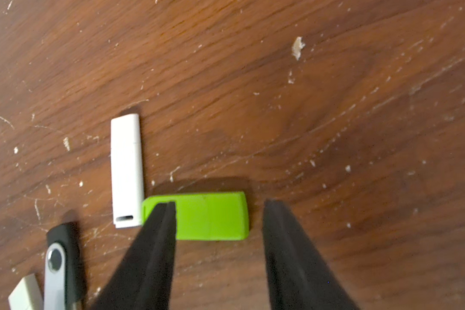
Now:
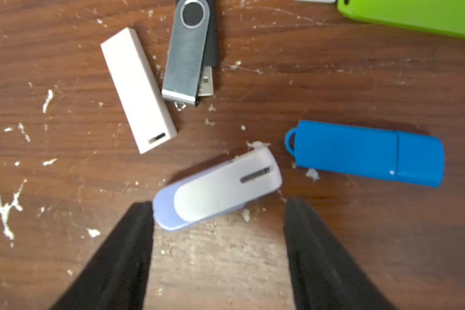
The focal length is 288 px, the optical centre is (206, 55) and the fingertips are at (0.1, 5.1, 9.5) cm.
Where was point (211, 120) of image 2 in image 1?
out of view
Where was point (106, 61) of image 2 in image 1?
[11, 309]
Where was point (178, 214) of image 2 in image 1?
out of view
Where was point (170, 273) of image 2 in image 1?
out of view
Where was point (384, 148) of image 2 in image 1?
out of view
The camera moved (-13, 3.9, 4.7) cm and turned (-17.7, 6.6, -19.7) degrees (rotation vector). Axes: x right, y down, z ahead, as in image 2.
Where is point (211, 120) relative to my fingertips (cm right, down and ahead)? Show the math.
Match in image 1: out of view, so can't triangulate
Depth ≈ 14.0 cm
Right of the camera ≈ 0.3 cm
Down from the camera ≈ 2.9 cm
Offset = (right, down, depth) - fingertips = (0.3, 2.9, 14.0) - (0.1, 5.1, 9.5) = (0.2, -2.2, 4.5) cm
Between the fingers? no
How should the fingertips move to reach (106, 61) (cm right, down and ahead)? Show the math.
Match in image 1: (11, 309)
Lens distortion: small
Without the rotation = (11, 309) rotated by (17.7, -6.6, 19.7) degrees = (-60, 124)
Shift in x = -60 - 106 = -166 px
Pixels from centre = -60 - 206 = -266 px
Depth = (focal length · move right - pixels from centre · move ahead) / shift = (288 · (-13) - (-266) · 4.7) / (-166) = (-3744 - (-1250.2)) / (-166) = -2493.8 / (-166) = 15.0 cm
Right of the camera = (x - centre x) · depth / focal length = (106 - 206) · 15.0 / 288 = -5.2 cm
Down from the camera = (y - centre y) · depth / focal length = (61 - 55) · 15.0 / 288 = 0.3 cm
Offset = (right, down, depth) - fingertips = (-5.2, 0.3, 15.0) - (0.1, 5.1, 9.5) = (-5.3, -4.8, 5.5) cm
Between the fingers? no
